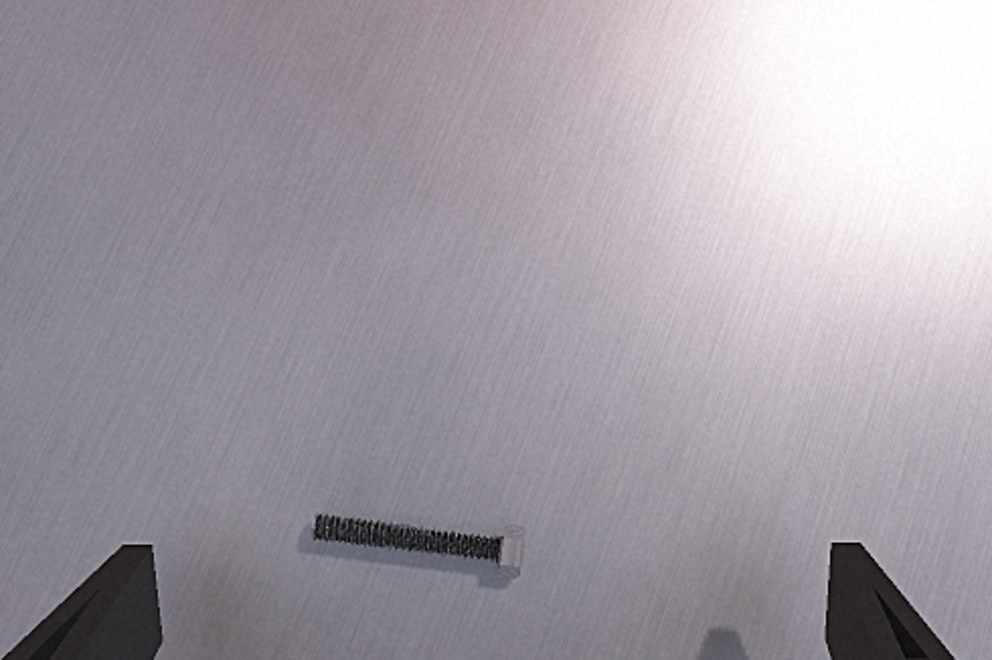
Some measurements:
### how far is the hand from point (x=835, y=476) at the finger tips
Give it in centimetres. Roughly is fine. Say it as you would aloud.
six centimetres

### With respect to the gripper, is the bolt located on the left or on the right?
left

